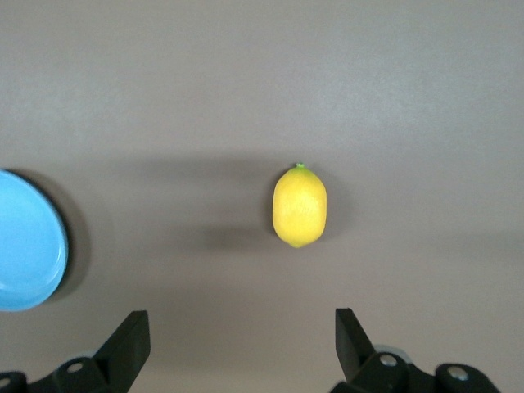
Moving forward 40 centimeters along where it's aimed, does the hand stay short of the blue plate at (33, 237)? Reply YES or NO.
NO.
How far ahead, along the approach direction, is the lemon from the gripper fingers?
I'd say 16.6 centimeters.
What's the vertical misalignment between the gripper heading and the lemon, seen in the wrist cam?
You need 4.3 centimeters up.
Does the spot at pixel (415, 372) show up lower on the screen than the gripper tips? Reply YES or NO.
YES.
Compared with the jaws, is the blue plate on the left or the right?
Looks like left.
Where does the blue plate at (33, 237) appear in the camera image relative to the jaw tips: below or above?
The blue plate at (33, 237) appears above the jaw tips in the camera image.
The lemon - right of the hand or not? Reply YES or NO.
YES.
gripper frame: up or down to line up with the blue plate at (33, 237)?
Move down.
